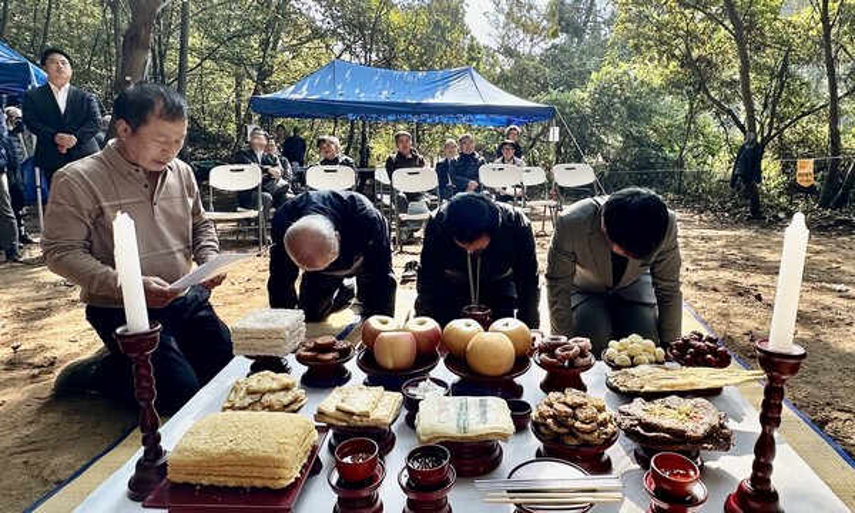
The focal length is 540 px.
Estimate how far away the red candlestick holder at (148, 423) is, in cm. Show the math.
Opposite edges: (137, 333), (144, 501)
Physical size: about 36.7 cm
Apparent size = sqrt((144 - 137)^2 + (501 - 333)^2) = 168 px
Depth = focal length * physical size / apparent size = 540 * 36.7 / 168 = 118.0 cm
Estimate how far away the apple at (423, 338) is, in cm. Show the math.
Opposite edges: (415, 317), (434, 352)
Physical size: about 12.3 cm
Apparent size = sqrt((434 - 415)^2 + (352 - 317)^2) = 40 px
Depth = focal length * physical size / apparent size = 540 * 12.3 / 40 = 166.1 cm
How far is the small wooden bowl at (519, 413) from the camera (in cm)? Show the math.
Opposite edges: (515, 398), (525, 430)
Physical size: about 8.2 cm
Apparent size = sqrt((525 - 515)^2 + (430 - 398)^2) = 34 px
Depth = focal length * physical size / apparent size = 540 * 8.2 / 34 = 130.2 cm
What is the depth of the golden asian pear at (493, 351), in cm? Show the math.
Opposite edges: (465, 354), (516, 354)
Physical size: about 13.8 cm
Apparent size = 516 - 465 = 51 px
Depth = focal length * physical size / apparent size = 540 * 13.8 / 51 = 146.1 cm
